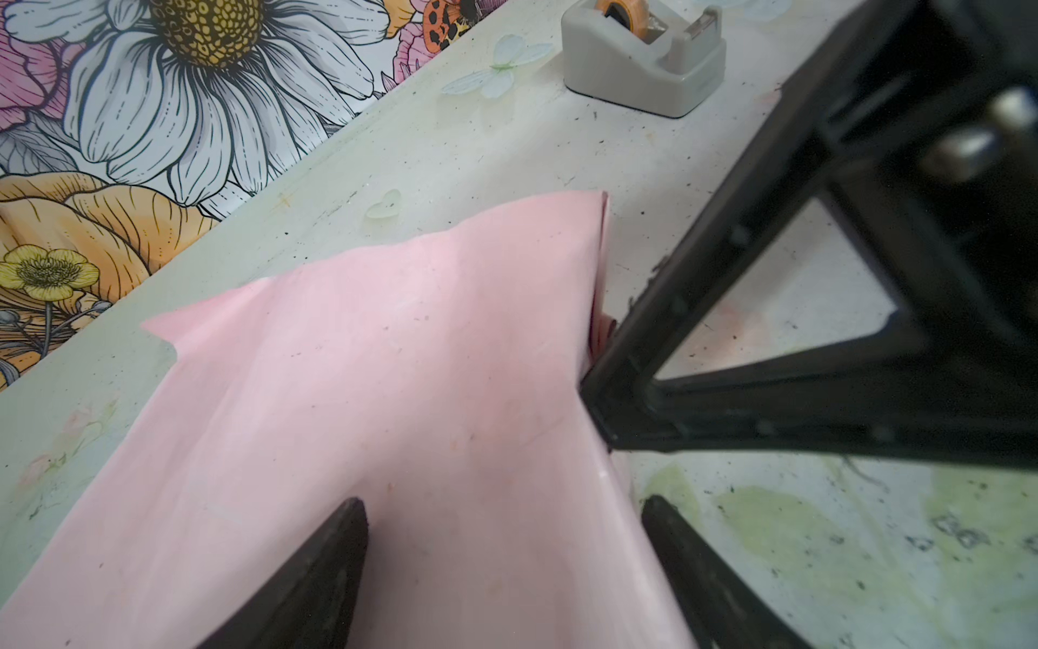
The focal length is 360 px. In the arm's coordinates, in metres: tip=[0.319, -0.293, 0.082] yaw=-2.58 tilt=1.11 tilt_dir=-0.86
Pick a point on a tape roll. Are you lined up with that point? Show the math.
Tape roll: pixel (636, 25)
Where the gripper would land, going straight down: (503, 523)
Error right in the image ~ 0.094 m
Error up in the image ~ 0.282 m
Image right, in the arm's axes = (cos(yaw), sin(yaw)) = (cos(-2.58), sin(-2.58)) = (-0.846, -0.533)
Image up, in the arm's axes = (-sin(yaw), cos(yaw)) = (0.533, -0.846)
Move = error right * image right + error up * image up = 0.094 * (-0.846, -0.533) + 0.282 * (0.533, -0.846) = (0.071, -0.289) m
Goal = tip + move = (0.319, -0.293) + (0.071, -0.289) = (0.390, -0.582) m
Distance to move = sqrt(0.071**2 + (-0.289)**2) = 0.298 m
Lined up (within 0.02 m)? 0.298 >= 0.02, so no
